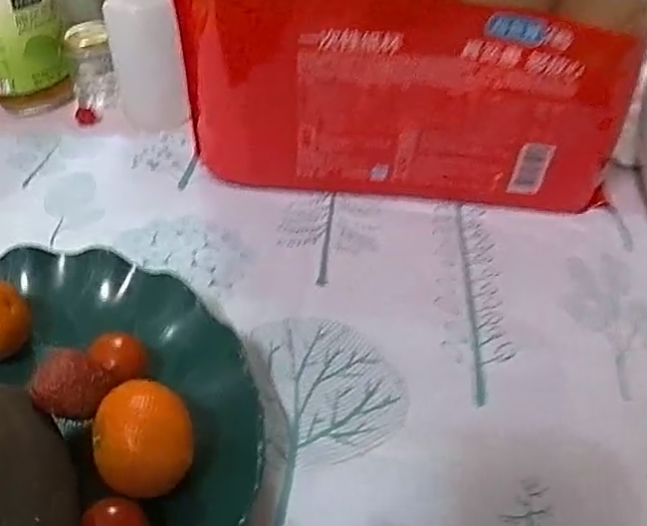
Measured from the camera, the farther of the surface at (x=476, y=180) and the surface at (x=334, y=282) is the surface at (x=476, y=180).
Looking through the camera, the surface at (x=542, y=444) is about twenty-seven centimetres away.
The surface at (x=609, y=330) sits thirty-three centimetres from the camera.
